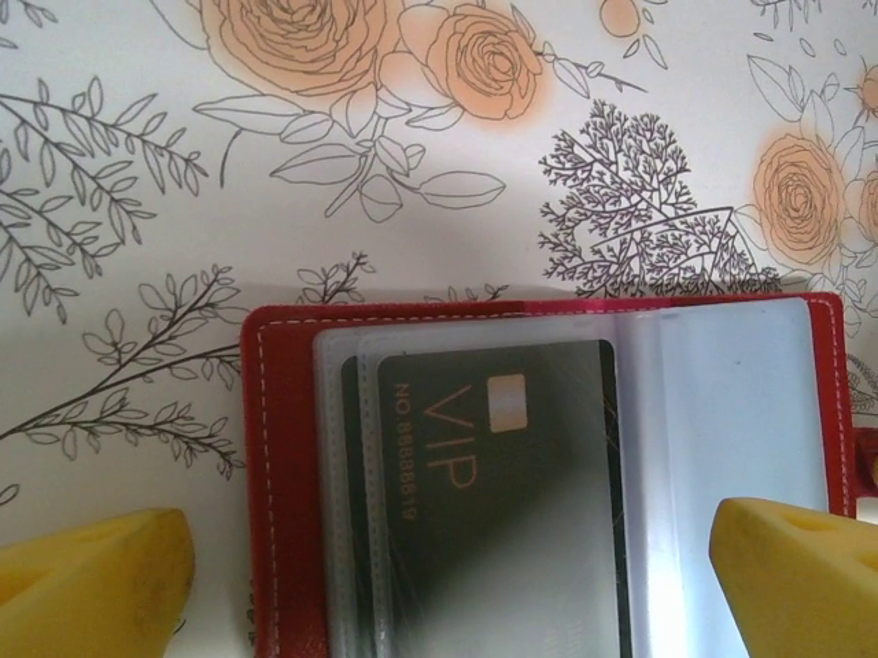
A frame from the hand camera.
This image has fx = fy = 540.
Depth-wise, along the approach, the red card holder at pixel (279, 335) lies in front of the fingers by 1.8 cm.
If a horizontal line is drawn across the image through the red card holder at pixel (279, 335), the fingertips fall below it.
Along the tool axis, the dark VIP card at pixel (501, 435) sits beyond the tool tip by 1.7 cm.
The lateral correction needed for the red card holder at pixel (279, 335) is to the left.
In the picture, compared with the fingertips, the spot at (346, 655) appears lower.
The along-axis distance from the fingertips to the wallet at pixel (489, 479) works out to 1.2 cm.
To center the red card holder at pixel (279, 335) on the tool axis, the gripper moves 3.2 cm to the left and 2.8 cm up.
